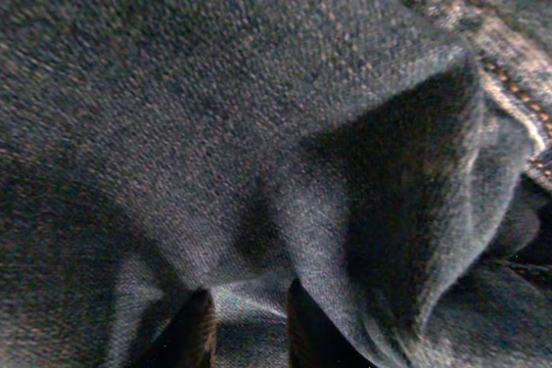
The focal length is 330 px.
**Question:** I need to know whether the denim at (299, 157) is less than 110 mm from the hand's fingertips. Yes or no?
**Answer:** yes

